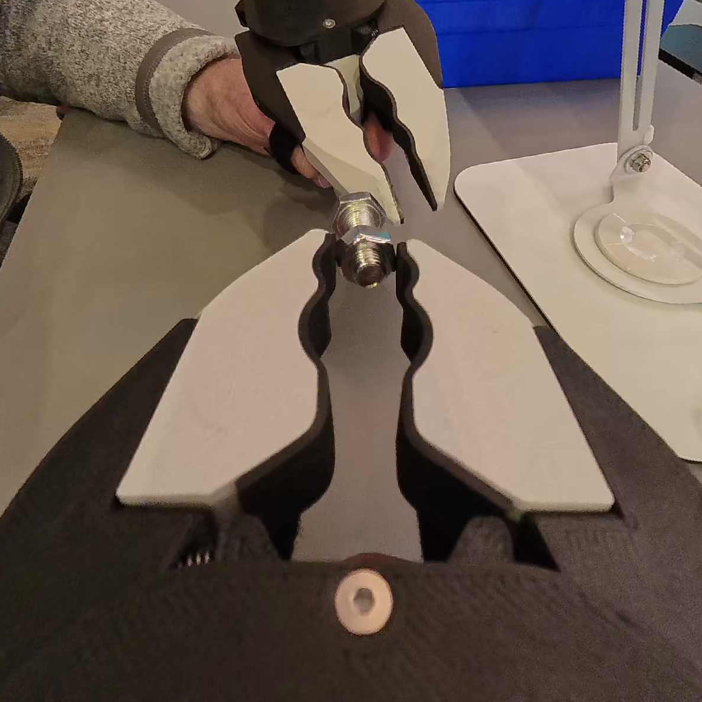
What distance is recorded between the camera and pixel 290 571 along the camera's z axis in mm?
58

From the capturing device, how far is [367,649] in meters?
0.053

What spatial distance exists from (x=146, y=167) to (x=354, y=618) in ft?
1.162

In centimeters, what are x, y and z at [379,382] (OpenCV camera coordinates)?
(1.4, 1.1, 23.2)

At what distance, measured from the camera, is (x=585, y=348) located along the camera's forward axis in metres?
0.238

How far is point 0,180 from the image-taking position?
298 millimetres

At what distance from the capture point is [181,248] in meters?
0.285

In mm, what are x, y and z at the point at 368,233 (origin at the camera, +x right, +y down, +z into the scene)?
(5, -35, 129)

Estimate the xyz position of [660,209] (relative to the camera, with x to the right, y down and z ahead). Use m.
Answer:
(0.203, -0.096, 0.292)

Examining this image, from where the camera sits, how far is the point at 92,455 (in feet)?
0.242

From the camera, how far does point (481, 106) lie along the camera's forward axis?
38.4 cm

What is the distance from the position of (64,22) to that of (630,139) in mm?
411

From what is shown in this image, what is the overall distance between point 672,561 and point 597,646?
1.8cm

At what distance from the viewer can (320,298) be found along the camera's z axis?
101 millimetres

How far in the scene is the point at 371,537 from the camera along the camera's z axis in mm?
195
